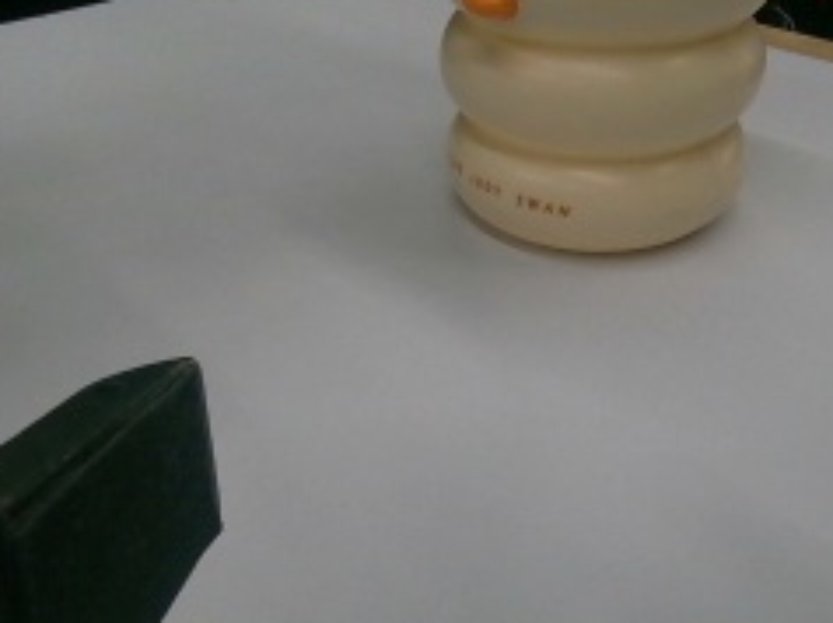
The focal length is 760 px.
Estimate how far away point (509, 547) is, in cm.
16.0
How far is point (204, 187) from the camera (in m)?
0.281
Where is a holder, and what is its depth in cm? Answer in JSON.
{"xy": [596, 96], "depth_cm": 20.3}
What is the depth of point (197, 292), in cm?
23.1
